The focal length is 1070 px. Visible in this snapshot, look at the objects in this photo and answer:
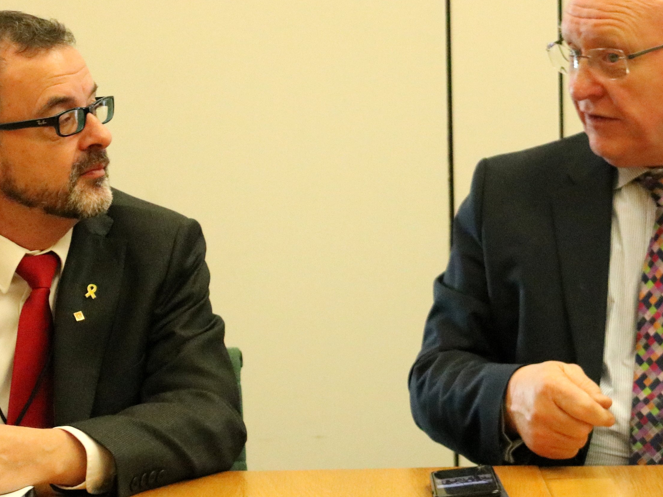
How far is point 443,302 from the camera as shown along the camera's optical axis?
85.5 inches

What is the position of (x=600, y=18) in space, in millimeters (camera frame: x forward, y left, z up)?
(2026, -510, 436)

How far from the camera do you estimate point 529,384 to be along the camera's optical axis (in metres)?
1.70

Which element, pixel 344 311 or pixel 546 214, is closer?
pixel 546 214

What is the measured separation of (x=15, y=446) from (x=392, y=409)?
184cm

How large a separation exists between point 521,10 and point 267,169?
2.87 feet

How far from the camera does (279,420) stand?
126 inches

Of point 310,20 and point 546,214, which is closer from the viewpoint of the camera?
point 546,214

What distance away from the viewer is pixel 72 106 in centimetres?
193

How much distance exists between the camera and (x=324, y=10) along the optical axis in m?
3.10

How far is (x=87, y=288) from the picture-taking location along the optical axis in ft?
6.16

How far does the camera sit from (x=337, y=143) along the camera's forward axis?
3.13 meters

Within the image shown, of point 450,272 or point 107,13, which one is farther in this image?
point 107,13

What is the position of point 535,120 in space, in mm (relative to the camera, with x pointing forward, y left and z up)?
(3126, -598, 374)

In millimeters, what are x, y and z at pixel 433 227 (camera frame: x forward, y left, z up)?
(3164, -302, 62)

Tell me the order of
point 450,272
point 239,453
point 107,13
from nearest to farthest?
1. point 239,453
2. point 450,272
3. point 107,13

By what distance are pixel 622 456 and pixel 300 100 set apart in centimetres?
153

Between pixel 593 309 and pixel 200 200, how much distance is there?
1.46 metres

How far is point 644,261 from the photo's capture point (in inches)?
79.9

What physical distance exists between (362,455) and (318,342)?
1.19ft

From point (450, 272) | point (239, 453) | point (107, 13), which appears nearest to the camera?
point (239, 453)

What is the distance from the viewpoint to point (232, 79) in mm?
3117

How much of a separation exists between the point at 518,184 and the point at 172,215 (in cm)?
69
